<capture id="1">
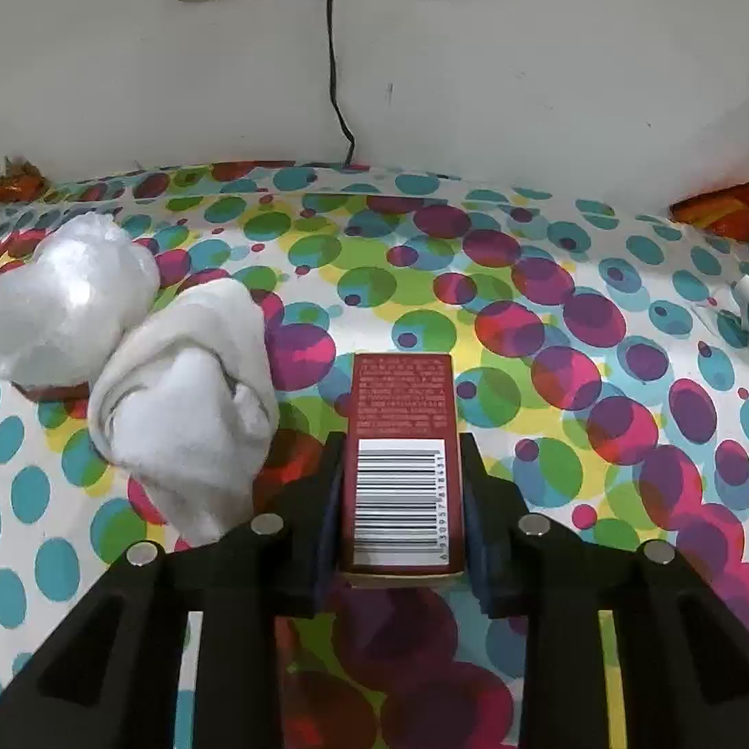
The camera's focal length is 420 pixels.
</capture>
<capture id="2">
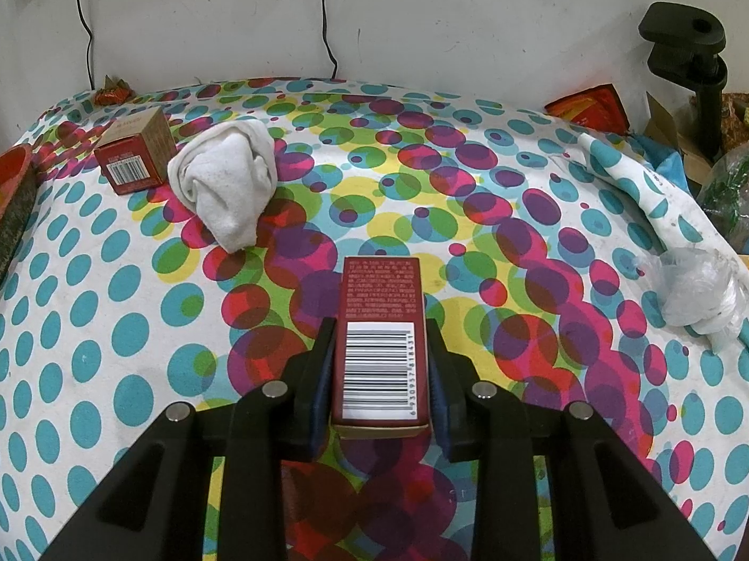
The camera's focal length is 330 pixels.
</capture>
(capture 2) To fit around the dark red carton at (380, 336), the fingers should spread 2.8 cm.
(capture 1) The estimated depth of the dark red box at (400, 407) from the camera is 10.7 cm.
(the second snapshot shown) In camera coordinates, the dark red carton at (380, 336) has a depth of 9.8 cm.
